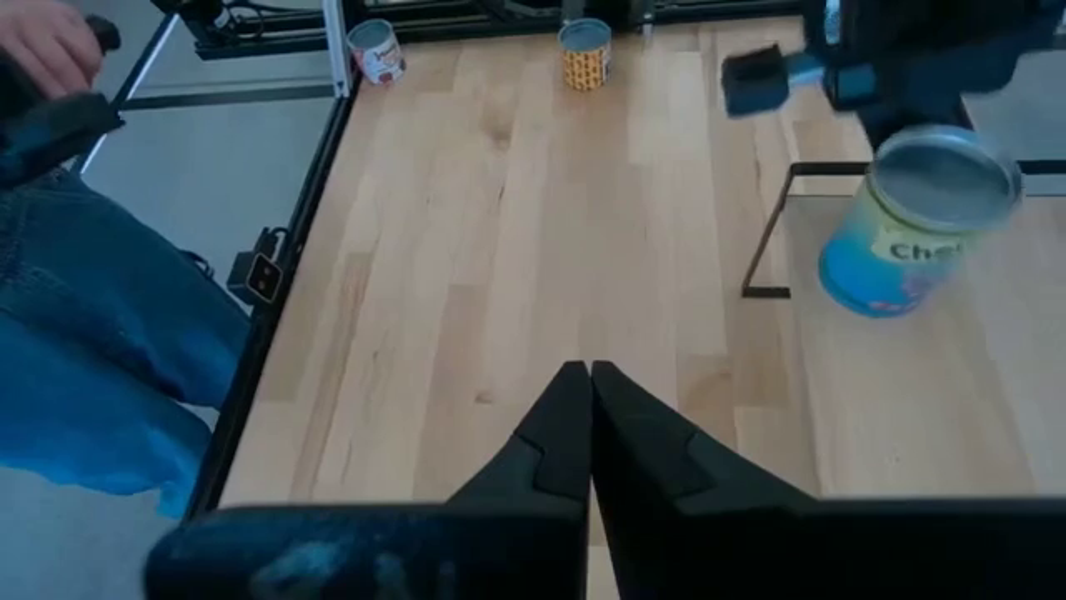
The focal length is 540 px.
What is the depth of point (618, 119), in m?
0.664
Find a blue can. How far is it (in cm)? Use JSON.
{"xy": [938, 194], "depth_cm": 27.6}
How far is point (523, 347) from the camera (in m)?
0.531
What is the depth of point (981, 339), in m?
0.326
